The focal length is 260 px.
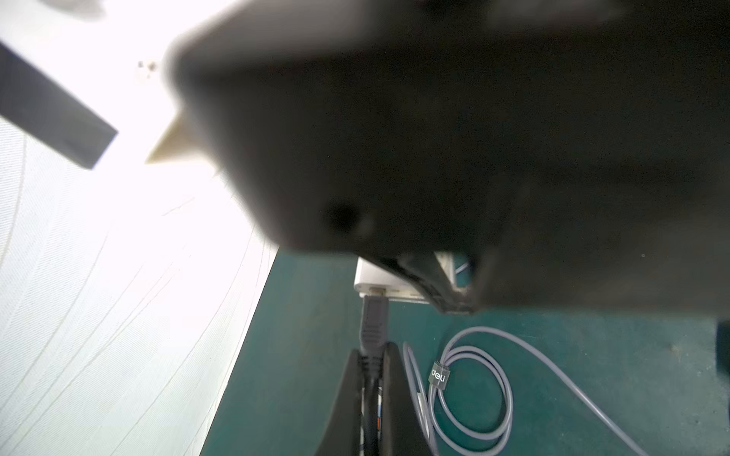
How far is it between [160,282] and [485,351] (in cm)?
50.0

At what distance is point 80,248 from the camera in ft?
1.18

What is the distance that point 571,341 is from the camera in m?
0.24

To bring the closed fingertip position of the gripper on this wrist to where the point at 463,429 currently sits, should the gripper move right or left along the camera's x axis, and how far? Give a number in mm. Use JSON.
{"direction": "right", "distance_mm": 106}

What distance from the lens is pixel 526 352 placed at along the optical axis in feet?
0.85

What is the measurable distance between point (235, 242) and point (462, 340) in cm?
45.0

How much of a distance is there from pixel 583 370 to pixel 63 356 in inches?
24.59

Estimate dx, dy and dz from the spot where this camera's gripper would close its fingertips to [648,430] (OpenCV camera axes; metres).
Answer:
(0.224, 0.103, 0.104)

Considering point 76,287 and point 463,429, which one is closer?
point 463,429

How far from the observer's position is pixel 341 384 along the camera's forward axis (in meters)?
0.08

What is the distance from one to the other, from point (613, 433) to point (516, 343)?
8.5 cm

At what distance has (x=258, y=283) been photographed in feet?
1.85

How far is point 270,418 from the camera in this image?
0.41 m

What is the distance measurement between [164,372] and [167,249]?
20.0 cm

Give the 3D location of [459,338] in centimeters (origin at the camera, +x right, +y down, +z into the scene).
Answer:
(11.5, 13.0, 29.9)

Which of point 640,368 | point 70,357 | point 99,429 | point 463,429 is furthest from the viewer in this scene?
point 99,429

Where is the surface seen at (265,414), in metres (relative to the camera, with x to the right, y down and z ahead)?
(-0.156, 0.299, 0.420)

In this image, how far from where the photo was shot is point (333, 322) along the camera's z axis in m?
0.41

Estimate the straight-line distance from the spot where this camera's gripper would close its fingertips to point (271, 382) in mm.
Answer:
432

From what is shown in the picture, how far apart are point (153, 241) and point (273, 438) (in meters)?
0.35

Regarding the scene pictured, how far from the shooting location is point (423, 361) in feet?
1.02

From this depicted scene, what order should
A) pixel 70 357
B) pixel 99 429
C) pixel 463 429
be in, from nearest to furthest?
pixel 463 429 → pixel 70 357 → pixel 99 429

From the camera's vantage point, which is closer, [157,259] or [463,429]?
[463,429]

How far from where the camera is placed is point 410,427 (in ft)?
0.20

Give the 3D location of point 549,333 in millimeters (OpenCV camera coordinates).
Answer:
(189, 106, 255)

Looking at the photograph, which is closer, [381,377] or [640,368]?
[381,377]

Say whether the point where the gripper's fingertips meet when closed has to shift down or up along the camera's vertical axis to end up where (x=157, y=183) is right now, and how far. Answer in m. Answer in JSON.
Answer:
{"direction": "up", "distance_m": 0.108}
